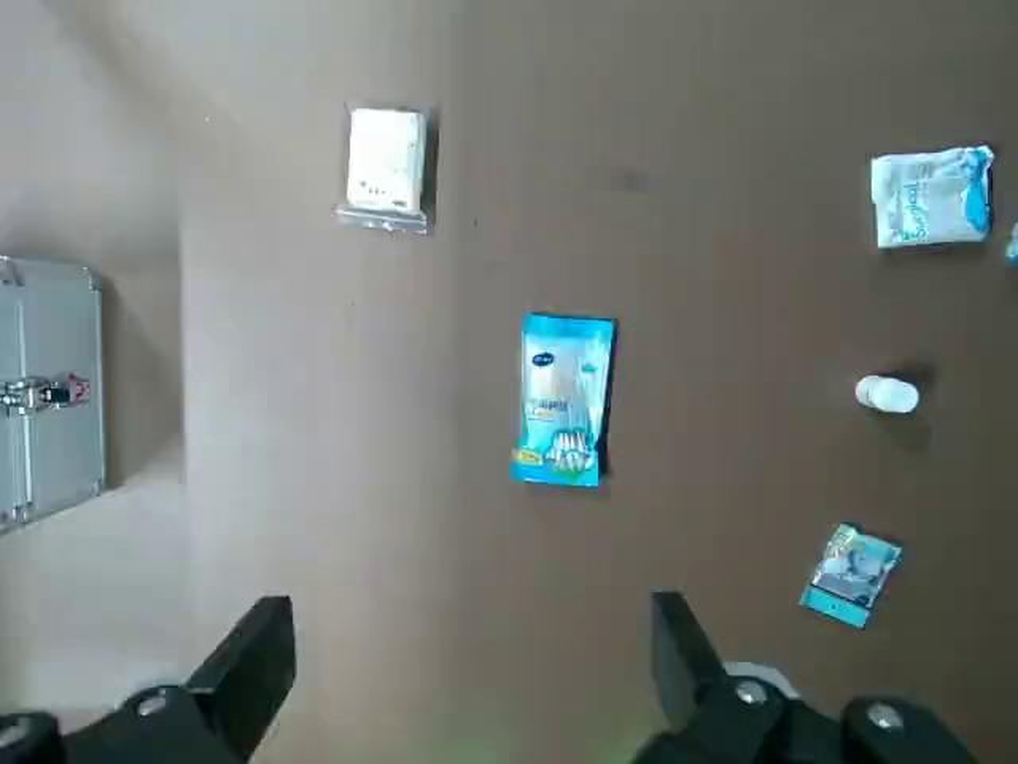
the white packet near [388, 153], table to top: 0.8 inches
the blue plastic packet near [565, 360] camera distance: 25.4 inches
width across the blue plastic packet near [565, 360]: 3.5 inches
